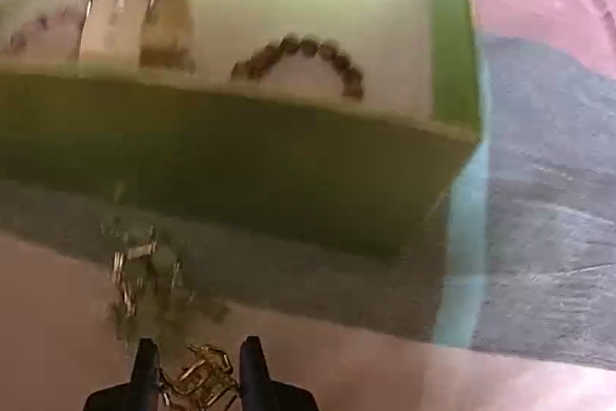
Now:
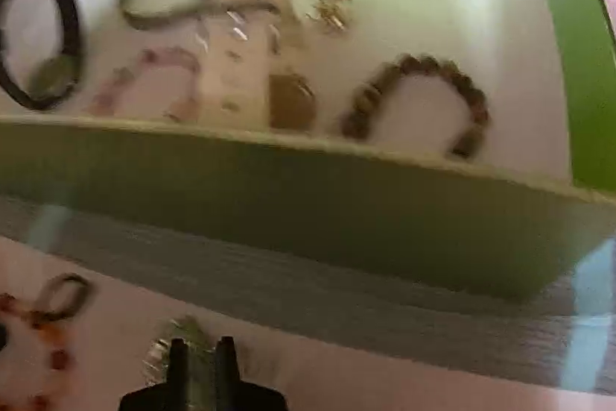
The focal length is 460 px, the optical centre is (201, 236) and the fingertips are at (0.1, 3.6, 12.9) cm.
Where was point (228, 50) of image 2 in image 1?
[110, 15]
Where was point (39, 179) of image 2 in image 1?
out of view
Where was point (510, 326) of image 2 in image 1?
[383, 283]
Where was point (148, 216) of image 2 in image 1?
[31, 171]
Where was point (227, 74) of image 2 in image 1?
[106, 38]
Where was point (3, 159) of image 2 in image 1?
out of view
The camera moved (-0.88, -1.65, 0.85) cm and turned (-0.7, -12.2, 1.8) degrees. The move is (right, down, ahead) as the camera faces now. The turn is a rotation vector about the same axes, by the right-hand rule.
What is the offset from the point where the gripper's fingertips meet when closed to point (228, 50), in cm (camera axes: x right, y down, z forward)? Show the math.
Match in image 1: (110, 15)
Lens distortion: too large to triangulate
Depth by eye ~ 11.4 cm
Right of the camera ~ 0.7 cm
Down from the camera ~ -4.9 cm
From the fingertips = (right, down, depth) - fingertips = (0.7, -4.9, 11.4) - (0.1, 3.6, 12.9) = (0.6, -8.5, -1.5) cm
Between the fingers? no
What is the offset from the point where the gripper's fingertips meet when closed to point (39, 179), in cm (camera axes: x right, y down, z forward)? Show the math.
Match in image 1: out of view, so can't triangulate
Depth by eye ~ 15.6 cm
Right of the camera ~ -5.8 cm
Down from the camera ~ -2.0 cm
From the fingertips = (right, down, depth) - fingertips = (-5.8, -2.0, 15.6) - (0.1, 3.6, 12.9) = (-5.9, -5.6, 2.7) cm
Between the fingers? no
